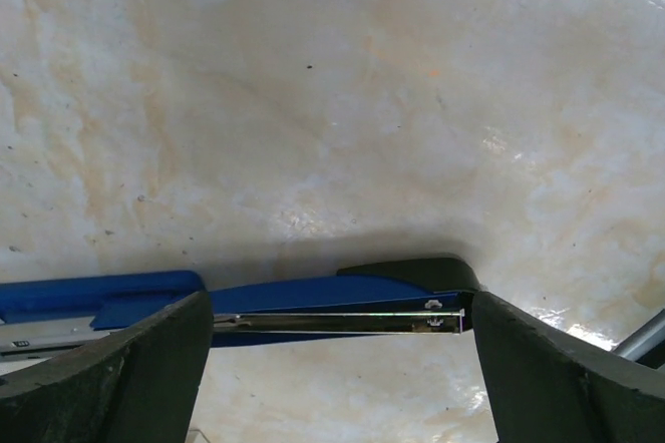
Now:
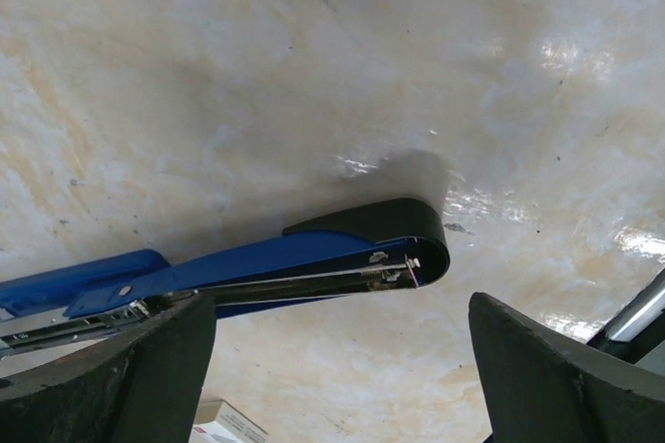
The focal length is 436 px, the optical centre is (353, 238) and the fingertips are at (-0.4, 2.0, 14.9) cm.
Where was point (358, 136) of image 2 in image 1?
[428, 204]
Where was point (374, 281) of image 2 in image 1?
[420, 324]
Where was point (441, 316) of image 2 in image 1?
[446, 361]
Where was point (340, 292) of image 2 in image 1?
[384, 330]
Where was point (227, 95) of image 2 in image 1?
[329, 152]
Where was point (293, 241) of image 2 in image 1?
[347, 281]
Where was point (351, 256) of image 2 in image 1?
[407, 301]
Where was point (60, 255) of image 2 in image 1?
[87, 264]
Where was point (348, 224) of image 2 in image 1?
[406, 273]
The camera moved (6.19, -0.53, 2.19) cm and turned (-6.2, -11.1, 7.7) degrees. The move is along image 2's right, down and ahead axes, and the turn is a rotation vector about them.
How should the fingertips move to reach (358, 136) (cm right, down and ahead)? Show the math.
In image 1: (428, 204)
Lens distortion: small
Without the rotation = (428, 204) rotated by (6.2, 11.1, -7.7) degrees = (512, 136)
Shift in x = 512 - 358 = 154 px
Pixels from centre = 512 - 353 = 159 px
Depth = (focal length · move right - pixels from centre · move ahead) / shift = (436 · 6.19 - 159 · 2.19) / 154 = (2698.84 - 348.21) / 154 = 2350.63 / 154 = 15.3 cm
Right of the camera = (x - centre x) · depth / focal length = (358 - 353) · 15.3 / 436 = 0.2 cm
Down from the camera = (y - centre y) · depth / focal length = (136 - 238) · 15.3 / 436 = -3.6 cm
Offset = (right, down, depth) - fingertips = (0.2, -3.6, 15.3) - (-0.4, 2.0, 14.9) = (0.6, -5.6, 0.4) cm
Between the fingers? no
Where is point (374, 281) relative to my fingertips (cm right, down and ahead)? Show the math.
In image 1: (420, 324)
Lens distortion: small
Without the rotation = (420, 324) rotated by (6.2, 11.1, -7.7) degrees = (517, 263)
Shift in x = 517 - 374 = 143 px
Pixels from centre = 517 - 353 = 164 px
Depth = (focal length · move right - pixels from centre · move ahead) / shift = (436 · 6.19 - 164 · 2.19) / 143 = (2698.84 - 359.16) / 143 = 2339.68 / 143 = 16.4 cm
Right of the camera = (x - centre x) · depth / focal length = (374 - 353) · 16.4 / 436 = 0.8 cm
Down from the camera = (y - centre y) · depth / focal length = (281 - 238) · 16.4 / 436 = 1.6 cm
Offset = (right, down, depth) - fingertips = (0.8, 1.6, 16.4) - (-0.4, 2.0, 14.9) = (1.2, -0.4, 1.5) cm
Between the fingers? maybe
